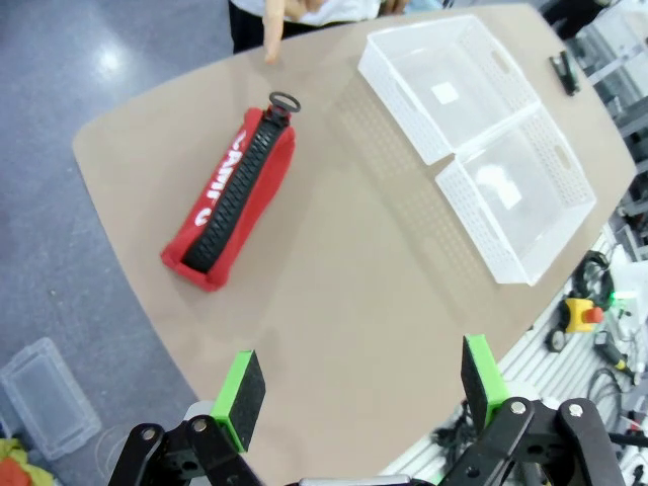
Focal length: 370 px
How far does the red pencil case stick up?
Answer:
10.8 centimetres
